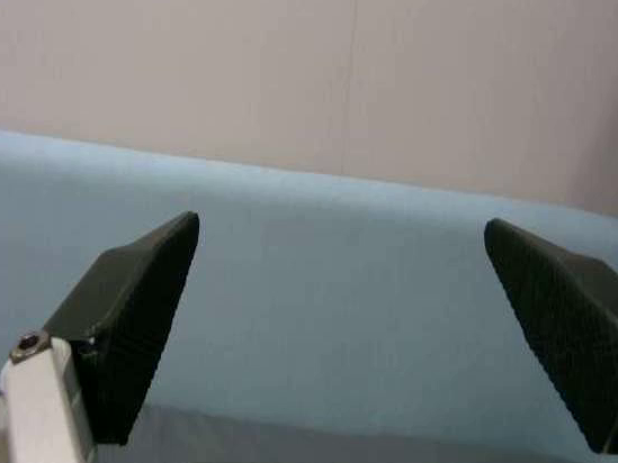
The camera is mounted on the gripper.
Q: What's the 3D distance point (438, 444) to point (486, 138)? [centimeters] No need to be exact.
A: 50
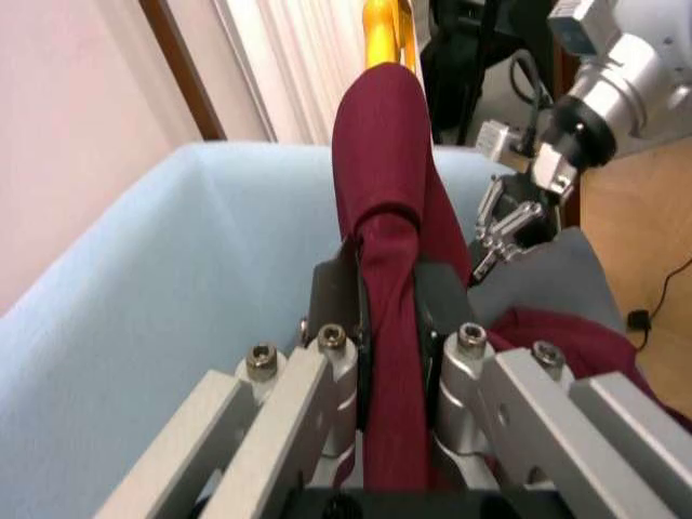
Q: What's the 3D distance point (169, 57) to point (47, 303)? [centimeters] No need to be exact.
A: 41
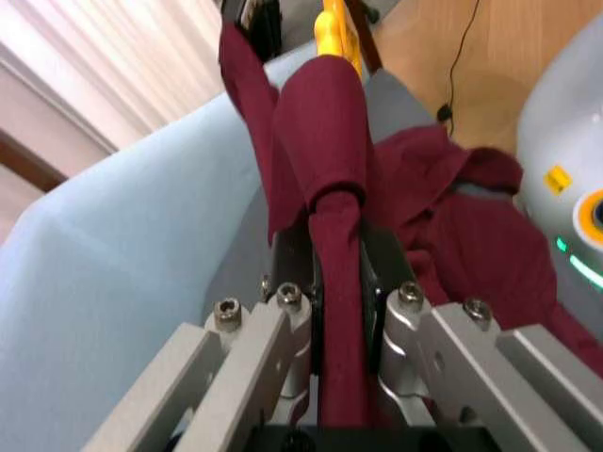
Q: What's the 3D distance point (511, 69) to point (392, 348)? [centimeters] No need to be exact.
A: 112
